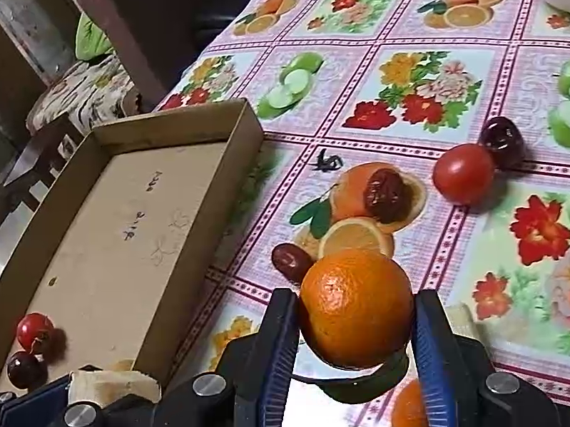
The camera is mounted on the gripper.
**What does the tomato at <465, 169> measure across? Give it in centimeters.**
Approximately 3.1 centimeters.

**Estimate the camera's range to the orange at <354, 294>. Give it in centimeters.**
Approximately 10.8 centimeters.

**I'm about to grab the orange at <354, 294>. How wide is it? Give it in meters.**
Approximately 0.029 meters.

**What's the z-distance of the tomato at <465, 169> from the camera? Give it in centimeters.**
Approximately 22.5 centimeters.

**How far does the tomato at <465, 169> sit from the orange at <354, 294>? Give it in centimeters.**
Approximately 13.6 centimeters.

